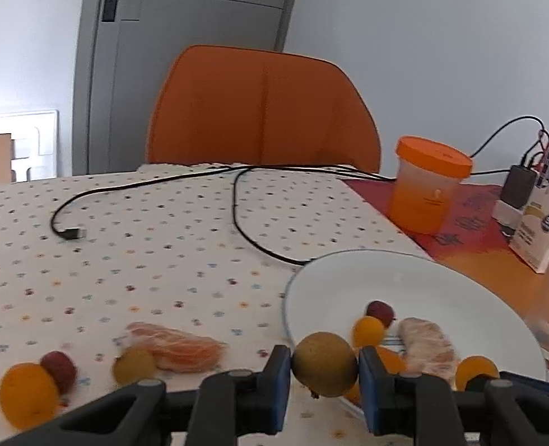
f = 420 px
- What's the range from the camera to the greenish round fruit at [135, 366] (cm)? Round it. Leave out the unit.
= 23
- For this image, is the orange fruit at [28, 394] less than 10 centimetres away from the camera? (Y/N)
= N
- Guess how far the red berry-like fruit at [381, 313] is from the lens. (Unit: cm) Round it. Leave out the unit.
= 31
- Identify the one closer to the camera: the brownish-green round fruit at [324, 363] or the spot at [377, 75].
= brownish-green round fruit at [324, 363]
